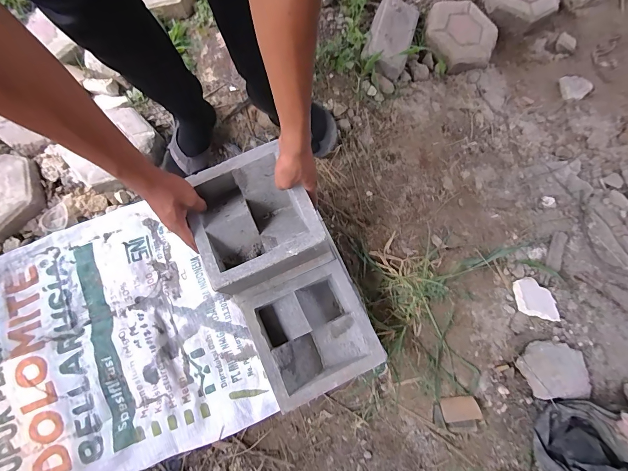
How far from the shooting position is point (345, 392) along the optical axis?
63.6cm

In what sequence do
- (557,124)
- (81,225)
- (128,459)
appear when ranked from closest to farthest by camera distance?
(128,459) < (81,225) < (557,124)

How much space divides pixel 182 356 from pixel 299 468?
314mm

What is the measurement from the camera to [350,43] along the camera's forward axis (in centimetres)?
81.0

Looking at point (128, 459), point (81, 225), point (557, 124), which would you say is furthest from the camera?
point (557, 124)

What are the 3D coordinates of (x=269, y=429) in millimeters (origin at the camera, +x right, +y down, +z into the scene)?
(-86, 379, 626)

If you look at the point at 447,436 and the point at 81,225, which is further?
the point at 81,225

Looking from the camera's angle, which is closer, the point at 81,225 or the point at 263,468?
the point at 263,468

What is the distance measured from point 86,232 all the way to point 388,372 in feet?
2.388

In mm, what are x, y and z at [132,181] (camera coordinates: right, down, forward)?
(-238, -71, 421)

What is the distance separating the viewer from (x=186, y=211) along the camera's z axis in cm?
50.3

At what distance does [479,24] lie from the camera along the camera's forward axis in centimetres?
88.2

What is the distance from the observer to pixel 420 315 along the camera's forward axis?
654 millimetres

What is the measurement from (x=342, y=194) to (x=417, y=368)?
39.8cm

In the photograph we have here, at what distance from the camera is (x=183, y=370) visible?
65.2cm

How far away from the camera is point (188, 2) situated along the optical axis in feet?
2.857

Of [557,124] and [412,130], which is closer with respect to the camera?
[412,130]

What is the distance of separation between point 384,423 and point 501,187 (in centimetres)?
61.5

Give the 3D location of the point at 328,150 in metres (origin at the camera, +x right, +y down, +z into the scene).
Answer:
(0.033, -0.201, 0.757)

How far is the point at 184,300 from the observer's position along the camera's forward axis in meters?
0.681

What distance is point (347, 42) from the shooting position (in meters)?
0.813

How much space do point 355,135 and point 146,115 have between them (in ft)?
1.756

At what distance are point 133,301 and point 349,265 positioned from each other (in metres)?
0.472
